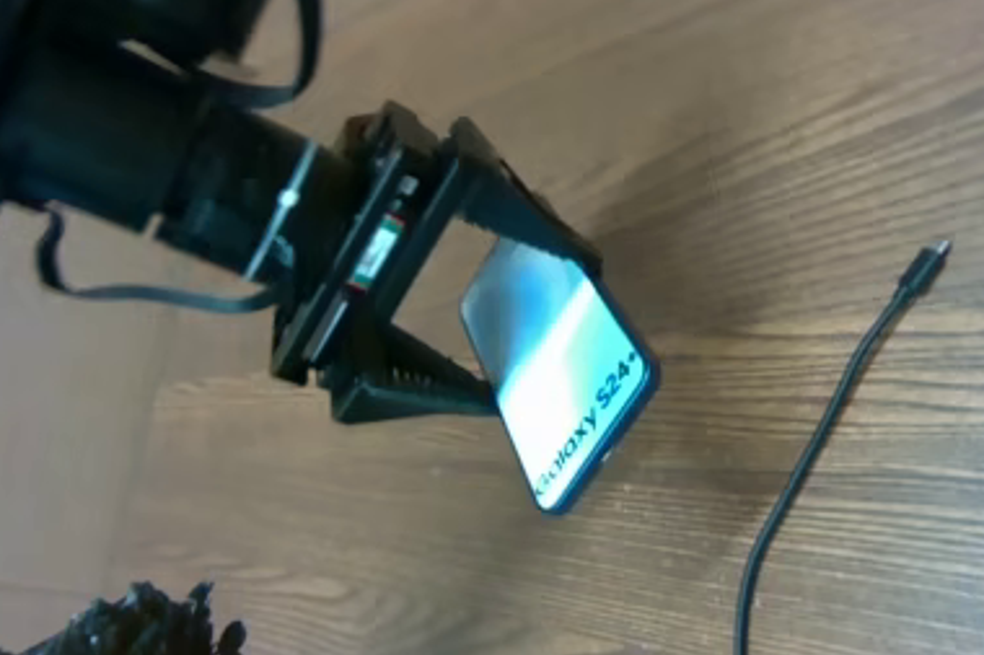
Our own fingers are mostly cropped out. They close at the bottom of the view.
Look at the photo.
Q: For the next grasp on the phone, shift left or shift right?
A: Left.
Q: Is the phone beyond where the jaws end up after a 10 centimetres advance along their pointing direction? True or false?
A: True.
